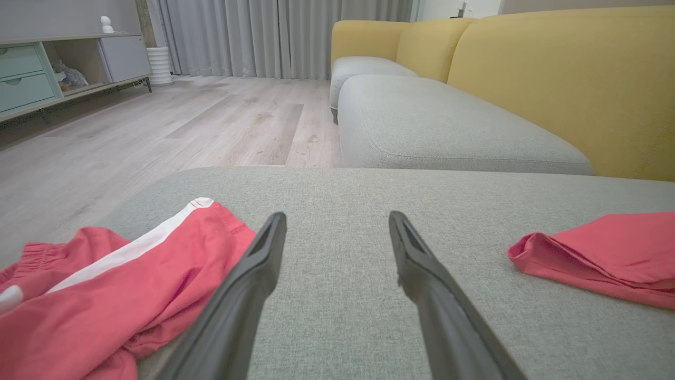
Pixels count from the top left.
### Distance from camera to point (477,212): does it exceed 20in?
No.

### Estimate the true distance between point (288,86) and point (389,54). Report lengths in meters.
1.158m.

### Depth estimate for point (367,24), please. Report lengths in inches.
99.1in.

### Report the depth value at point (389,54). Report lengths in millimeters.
2524mm.

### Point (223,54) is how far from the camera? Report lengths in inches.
126.6in.

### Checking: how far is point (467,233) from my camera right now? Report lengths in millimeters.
254mm.

